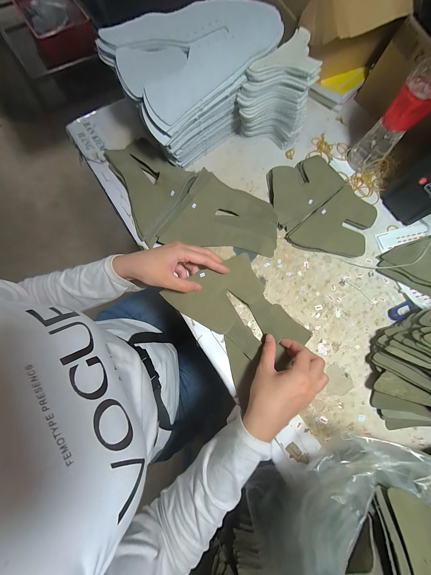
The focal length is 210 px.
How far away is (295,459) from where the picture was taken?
275 mm

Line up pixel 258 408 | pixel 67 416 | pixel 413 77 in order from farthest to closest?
1. pixel 413 77
2. pixel 258 408
3. pixel 67 416

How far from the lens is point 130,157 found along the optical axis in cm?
39.1

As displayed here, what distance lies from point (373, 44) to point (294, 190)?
321mm

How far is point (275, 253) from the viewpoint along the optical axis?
0.352 meters

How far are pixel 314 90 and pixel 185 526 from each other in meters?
0.737

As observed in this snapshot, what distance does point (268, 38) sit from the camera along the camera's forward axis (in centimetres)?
31.6

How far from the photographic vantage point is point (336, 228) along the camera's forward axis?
358mm

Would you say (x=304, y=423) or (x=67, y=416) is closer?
(x=67, y=416)

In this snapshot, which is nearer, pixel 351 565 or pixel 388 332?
pixel 351 565

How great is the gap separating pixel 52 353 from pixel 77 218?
1536mm

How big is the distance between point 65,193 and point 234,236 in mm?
1568

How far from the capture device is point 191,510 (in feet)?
0.797

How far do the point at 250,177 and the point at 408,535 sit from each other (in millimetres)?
486

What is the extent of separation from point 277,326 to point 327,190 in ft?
0.859

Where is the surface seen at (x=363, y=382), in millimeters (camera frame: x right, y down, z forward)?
(219, 141, 303)

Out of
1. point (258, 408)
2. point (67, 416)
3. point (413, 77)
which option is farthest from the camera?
point (413, 77)

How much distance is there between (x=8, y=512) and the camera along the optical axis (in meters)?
0.118

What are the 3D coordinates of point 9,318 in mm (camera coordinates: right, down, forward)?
(-181, 27, 181)

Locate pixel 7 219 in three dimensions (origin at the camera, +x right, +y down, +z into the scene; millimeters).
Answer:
(-1476, -485, 1454)

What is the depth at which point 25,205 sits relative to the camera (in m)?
1.412

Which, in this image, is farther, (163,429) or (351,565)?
(163,429)

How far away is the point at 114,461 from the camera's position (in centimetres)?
16.9
